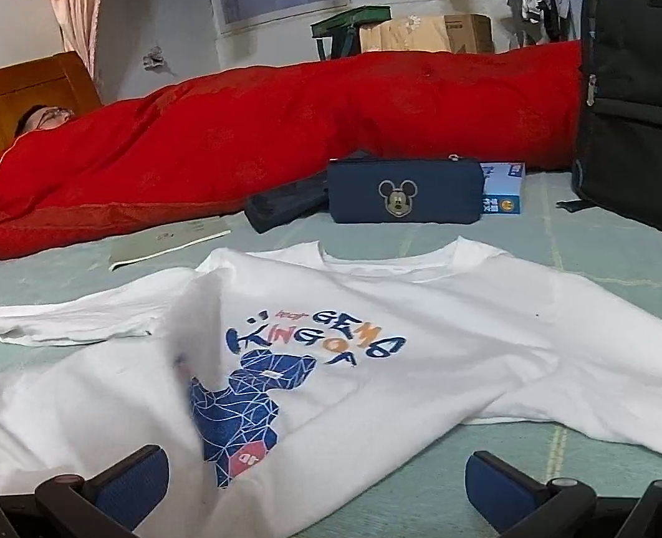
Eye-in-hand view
Seen from the camera, the surface at (274, 336) lies at a depth of 34 cm.
The surface at (104, 202) sits 76 cm from the camera.
The 3D distance between the surface at (411, 535) and the surface at (619, 331) comes to 19 cm.
The surface at (481, 373) sits 25 cm from the camera.
Between the surface at (411, 535) and the surface at (201, 309), the lens is nearest to the surface at (411, 535).
The distance between the camera and the surface at (619, 331) comes out to 26 cm.
